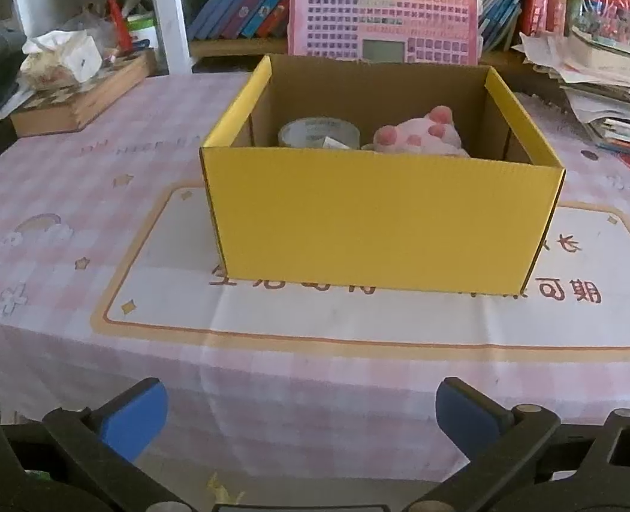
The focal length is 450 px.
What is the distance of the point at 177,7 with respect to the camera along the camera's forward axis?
2.233 ft

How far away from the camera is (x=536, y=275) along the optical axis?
352 millimetres

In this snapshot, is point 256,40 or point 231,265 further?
point 256,40

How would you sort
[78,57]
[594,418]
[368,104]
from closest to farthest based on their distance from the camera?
[594,418] → [368,104] → [78,57]

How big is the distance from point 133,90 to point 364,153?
0.624 m

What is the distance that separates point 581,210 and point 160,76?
2.392 feet

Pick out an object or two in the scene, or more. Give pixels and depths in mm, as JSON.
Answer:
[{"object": "pink plush paw", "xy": [419, 135], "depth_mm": 395}, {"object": "cream printed panel", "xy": [374, 314], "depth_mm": 325}, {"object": "pink checked tablecloth", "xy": [32, 189], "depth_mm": 484}, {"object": "yellow cardboard box", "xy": [380, 225], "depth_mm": 302}, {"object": "pink keyboard toy", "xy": [383, 12], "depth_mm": 661}]

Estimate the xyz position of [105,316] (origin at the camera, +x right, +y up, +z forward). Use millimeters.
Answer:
(-167, -47, 328)

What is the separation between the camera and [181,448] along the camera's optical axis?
0.362m

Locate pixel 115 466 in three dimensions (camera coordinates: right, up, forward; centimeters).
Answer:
(-3.3, -3.5, 6.4)

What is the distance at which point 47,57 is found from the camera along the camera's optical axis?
0.603 m

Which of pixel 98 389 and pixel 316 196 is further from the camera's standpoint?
pixel 98 389

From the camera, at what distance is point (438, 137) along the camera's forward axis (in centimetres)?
39.3

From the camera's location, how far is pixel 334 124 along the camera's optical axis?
1.548 feet

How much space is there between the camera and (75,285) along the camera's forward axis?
0.354 metres

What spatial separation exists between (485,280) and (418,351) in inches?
3.20

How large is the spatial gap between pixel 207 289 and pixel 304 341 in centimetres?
9.3

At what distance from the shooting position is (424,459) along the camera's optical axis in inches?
12.32
